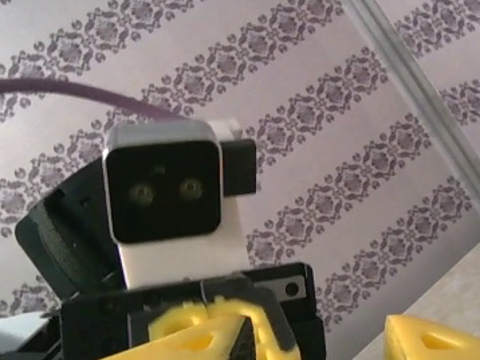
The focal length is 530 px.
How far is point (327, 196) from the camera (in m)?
0.854
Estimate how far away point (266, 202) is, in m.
0.824
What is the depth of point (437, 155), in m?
0.914
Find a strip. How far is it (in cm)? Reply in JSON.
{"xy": [405, 239], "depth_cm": 88.5}
